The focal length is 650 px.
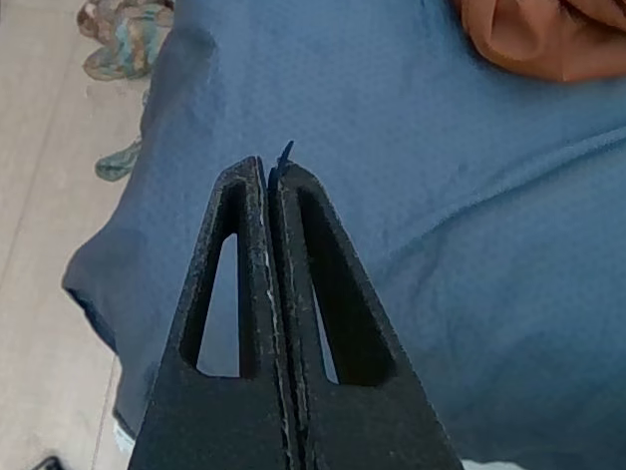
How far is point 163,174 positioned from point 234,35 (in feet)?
0.341

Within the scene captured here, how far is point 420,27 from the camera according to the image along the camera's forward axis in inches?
17.71

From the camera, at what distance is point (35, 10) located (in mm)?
1089

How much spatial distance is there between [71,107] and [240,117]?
75.2 centimetres

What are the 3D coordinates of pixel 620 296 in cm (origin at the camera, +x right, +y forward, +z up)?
(17.3, 40.5, -3.5)

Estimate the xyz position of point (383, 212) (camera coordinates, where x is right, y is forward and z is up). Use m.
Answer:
(0.040, 0.399, 0.014)

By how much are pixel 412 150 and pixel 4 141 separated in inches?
31.36

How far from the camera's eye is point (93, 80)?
3.504ft

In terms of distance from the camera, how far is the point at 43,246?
3.062 ft

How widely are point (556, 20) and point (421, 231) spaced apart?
0.175 meters

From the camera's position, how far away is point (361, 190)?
39.7 cm

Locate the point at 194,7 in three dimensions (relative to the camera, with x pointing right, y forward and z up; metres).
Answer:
(-0.083, 0.442, 0.160)

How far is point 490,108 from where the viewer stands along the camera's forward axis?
1.473 feet

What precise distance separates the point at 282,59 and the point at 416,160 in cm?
10.5

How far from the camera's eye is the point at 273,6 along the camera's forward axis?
1.386 feet

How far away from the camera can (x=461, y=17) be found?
44.7cm

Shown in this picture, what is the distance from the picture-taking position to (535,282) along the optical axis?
403 millimetres

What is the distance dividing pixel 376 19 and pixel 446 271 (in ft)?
0.565
